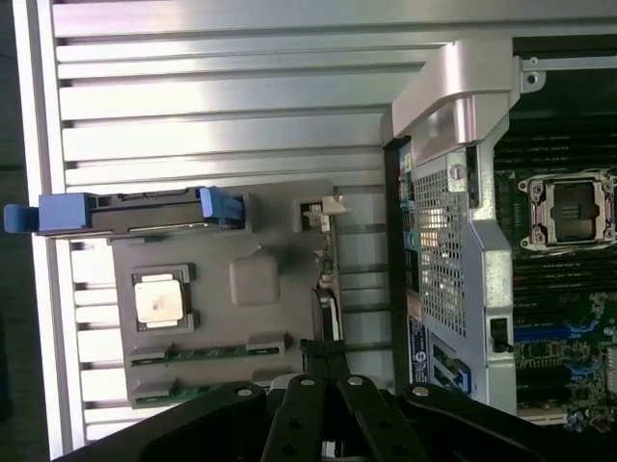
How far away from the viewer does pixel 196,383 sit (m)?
About 0.370 m.
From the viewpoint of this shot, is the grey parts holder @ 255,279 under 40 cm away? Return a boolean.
True
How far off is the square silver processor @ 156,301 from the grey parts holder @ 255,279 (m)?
About 0.167 m.
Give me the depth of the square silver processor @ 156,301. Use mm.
About 353 mm.
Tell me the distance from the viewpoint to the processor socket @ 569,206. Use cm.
About 36.5 cm.
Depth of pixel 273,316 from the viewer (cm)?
About 37.0 cm.
